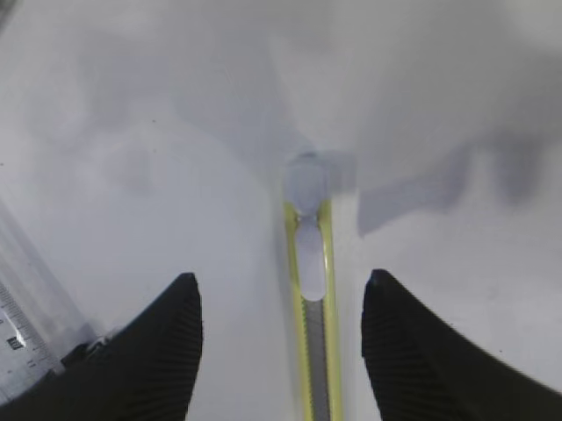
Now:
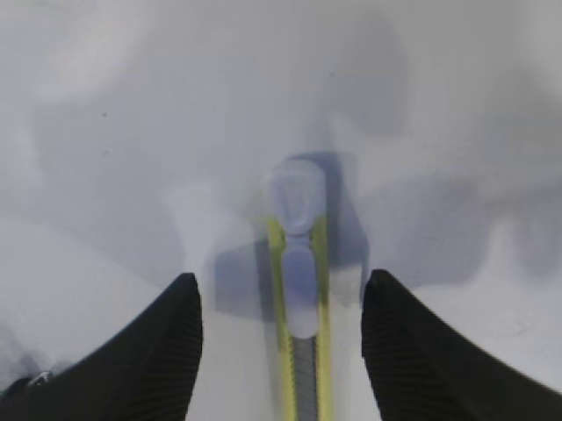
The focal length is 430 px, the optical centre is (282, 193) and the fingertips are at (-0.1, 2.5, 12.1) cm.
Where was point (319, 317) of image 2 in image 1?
[326, 284]
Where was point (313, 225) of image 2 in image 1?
[320, 208]
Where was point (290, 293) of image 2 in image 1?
[302, 263]
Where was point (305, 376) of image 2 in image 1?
[315, 336]
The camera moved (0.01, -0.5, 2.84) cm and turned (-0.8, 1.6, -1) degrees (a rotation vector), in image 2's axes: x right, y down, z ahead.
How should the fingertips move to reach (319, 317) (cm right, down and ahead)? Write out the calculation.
Match in image 1: (326, 284)
Lens distortion: small
Corrected for the turn = (326, 284) rotated by (0.8, -1.6, 1) degrees = (312, 278)
Disparity in y = 278 - 317 = -39 px
Pixels from centre = 278 - 193 = 85 px
Depth = (focal length * move down - pixels from centre * move ahead) / disparity = (430 * (-0.5) - 85 * 2.84) / (-39) = (-215 - 241.4) / (-39) = -456.4 / (-39) = 11.7 cm
Right of the camera = (x - centre x) * depth / focal length = (319 - 282) * 11.7 / 430 = 1.0 cm
Down from the camera = (y - centre y) * depth / focal length = (317 - 193) * 11.7 / 430 = 3.4 cm
From the fingertips = (right, down, depth) - fingertips = (1.0, 3.4, 11.7) - (-0.1, 2.5, 12.1) = (1.1, 0.9, -0.4) cm
Between the fingers? yes
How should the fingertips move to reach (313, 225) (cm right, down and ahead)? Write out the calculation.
Match in image 1: (320, 208)
Lens distortion: small, but the point shifts too little to triangulate reliably
Depth by eye ≈ 10.8 cm
Right of the camera = (x - centre x) * depth / focal length = (313 - 282) * 10.8 / 430 = 0.8 cm
Down from the camera = (y - centre y) * depth / focal length = (225 - 193) * 10.8 / 430 = 0.8 cm
From the fingertips = (right, down, depth) - fingertips = (0.8, 0.8, 10.8) - (-0.1, 2.5, 12.1) = (0.9, -1.7, -1.3) cm
Between the fingers? no
